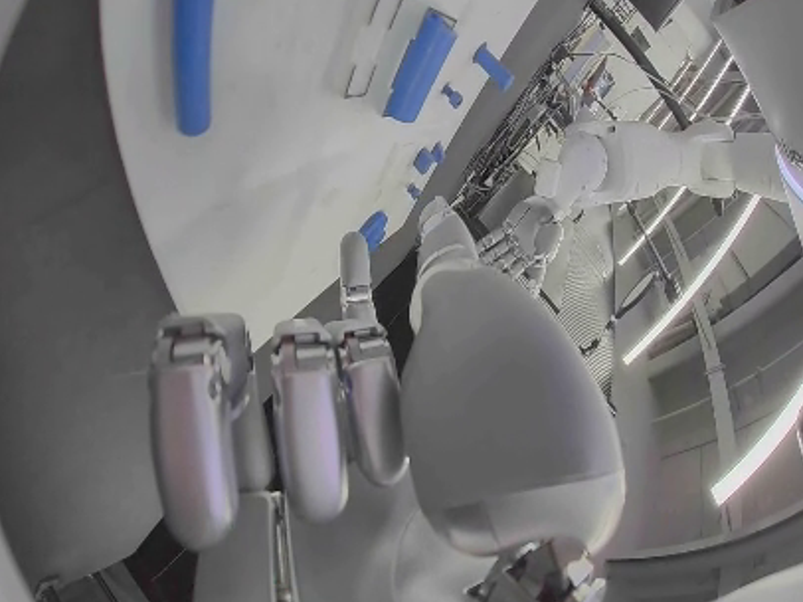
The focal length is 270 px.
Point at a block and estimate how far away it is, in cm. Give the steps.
Pixel: (424, 62)
Edge pixels: (394, 118), (444, 17)
Apparent span = sqrt((444 - 394)^2 + (118 - 17)^2) = 113 px
Actual span: about 6.4 cm
Depth = focal length * actual span / apparent span = 270 * 6.4 / 113 = 15.3 cm
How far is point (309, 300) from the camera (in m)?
0.356
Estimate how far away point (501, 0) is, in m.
0.189
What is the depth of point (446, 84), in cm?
23.7
